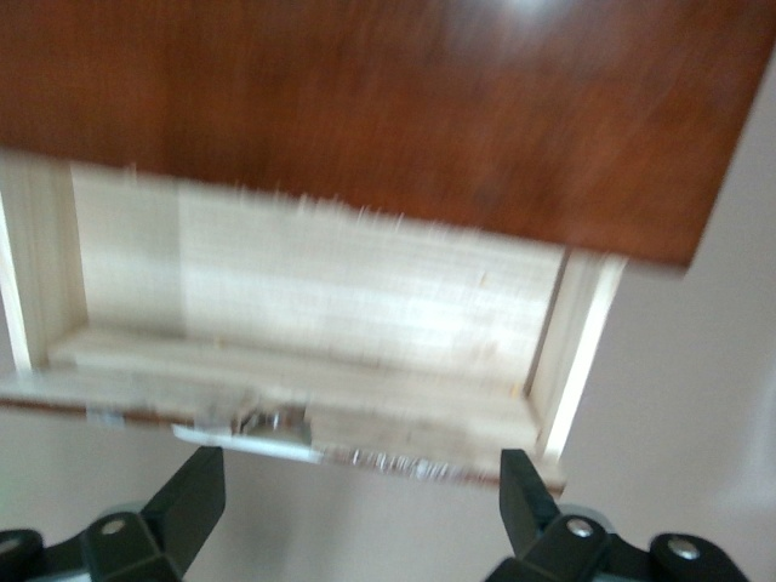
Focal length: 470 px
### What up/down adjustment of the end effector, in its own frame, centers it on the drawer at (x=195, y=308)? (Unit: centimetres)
Up 4.1 centimetres

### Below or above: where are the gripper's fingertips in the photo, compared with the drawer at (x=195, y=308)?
Below

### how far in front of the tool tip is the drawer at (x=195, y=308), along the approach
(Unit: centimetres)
14.8 centimetres

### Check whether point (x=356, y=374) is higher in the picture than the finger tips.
Yes

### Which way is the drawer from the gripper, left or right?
Left

